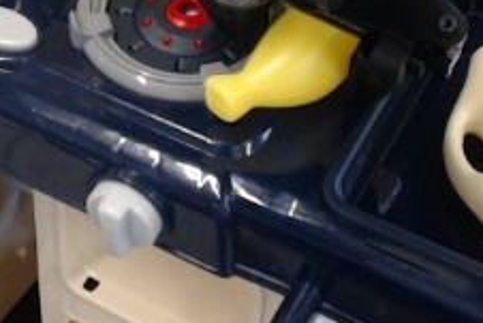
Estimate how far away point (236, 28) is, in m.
0.449
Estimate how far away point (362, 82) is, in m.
0.422
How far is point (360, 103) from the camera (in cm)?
44.7
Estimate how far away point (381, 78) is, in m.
0.409
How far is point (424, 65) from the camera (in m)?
0.407
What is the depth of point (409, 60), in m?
0.411
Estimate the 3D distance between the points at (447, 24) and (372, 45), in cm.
2.8
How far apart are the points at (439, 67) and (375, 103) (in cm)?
3.7
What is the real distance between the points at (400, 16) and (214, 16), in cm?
7.5
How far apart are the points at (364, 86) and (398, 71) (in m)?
0.022
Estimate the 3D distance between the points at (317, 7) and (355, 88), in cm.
4.8
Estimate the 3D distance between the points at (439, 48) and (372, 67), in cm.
2.5
